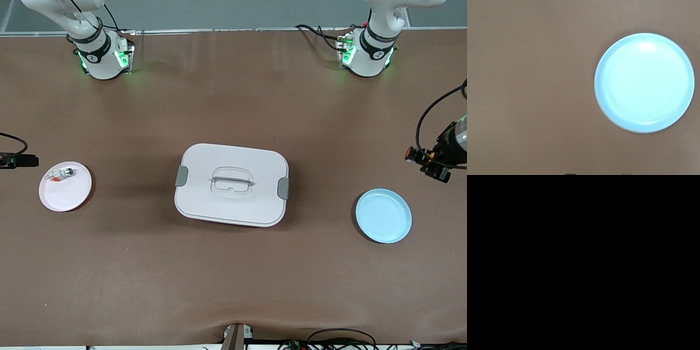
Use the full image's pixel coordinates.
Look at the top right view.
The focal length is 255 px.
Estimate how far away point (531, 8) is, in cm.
50.2
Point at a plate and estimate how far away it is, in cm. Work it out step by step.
Location: (644, 82)
Opposite edges: (609, 118), (680, 47)
Size in the image = √((680 - 609)² + (118 - 47)²) = 100 px
Physical size ≈ 18.8 cm
Depth = focal length × physical size / size in the image = 255 × 18.8 / 100 = 47.9 cm
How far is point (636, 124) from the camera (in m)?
0.492
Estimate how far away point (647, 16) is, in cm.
47.6
